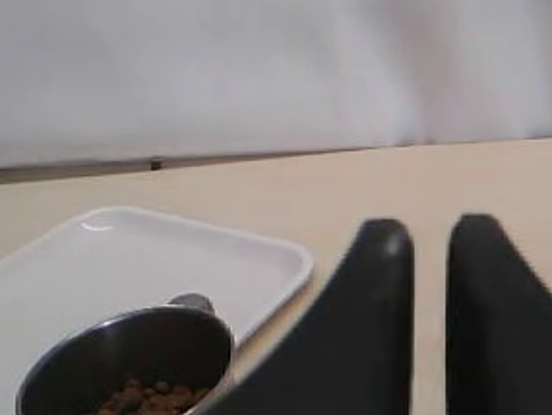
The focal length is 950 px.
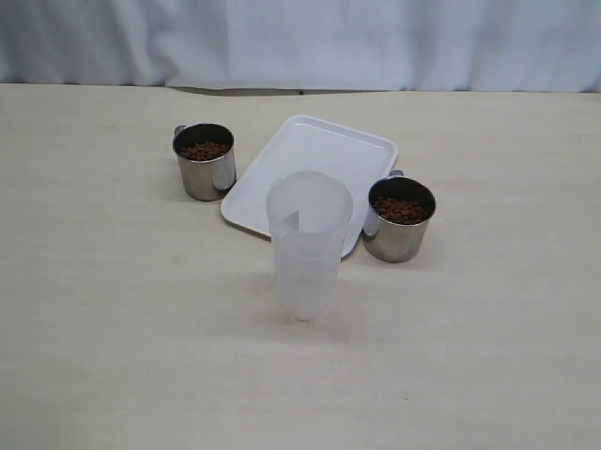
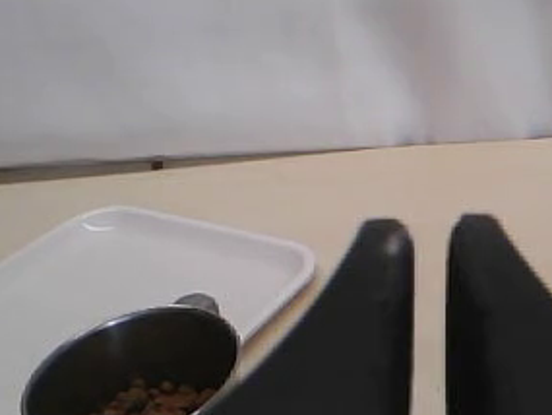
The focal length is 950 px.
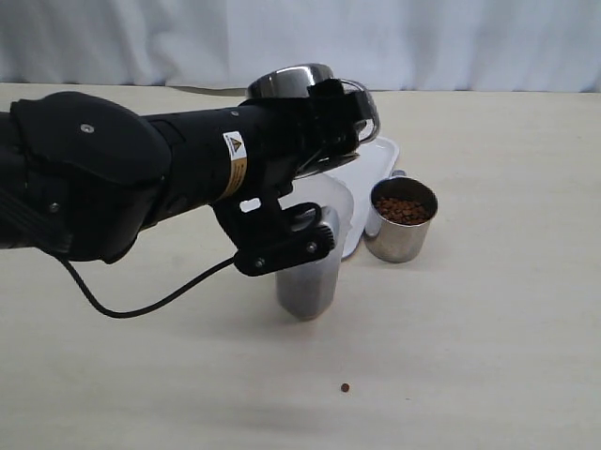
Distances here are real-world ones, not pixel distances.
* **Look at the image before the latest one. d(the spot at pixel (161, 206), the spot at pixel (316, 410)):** 57.1 cm.
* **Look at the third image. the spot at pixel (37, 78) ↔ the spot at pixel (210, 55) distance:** 11.2 cm.
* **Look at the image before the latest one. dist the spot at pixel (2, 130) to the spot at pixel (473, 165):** 31.5 cm.
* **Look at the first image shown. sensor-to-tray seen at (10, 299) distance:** 56.3 cm.
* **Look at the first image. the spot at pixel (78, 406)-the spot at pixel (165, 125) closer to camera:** The spot at pixel (78, 406).
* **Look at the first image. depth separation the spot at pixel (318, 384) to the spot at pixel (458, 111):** 57.0 cm.
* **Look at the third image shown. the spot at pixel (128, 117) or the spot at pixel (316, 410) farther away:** The spot at pixel (128, 117).
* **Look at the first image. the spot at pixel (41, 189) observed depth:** 68.3 cm.
